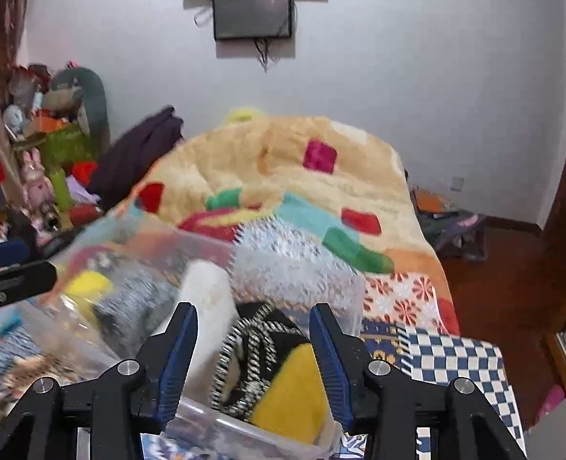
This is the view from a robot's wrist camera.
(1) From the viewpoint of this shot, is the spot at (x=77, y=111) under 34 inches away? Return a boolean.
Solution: false
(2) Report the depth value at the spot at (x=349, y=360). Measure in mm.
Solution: 82
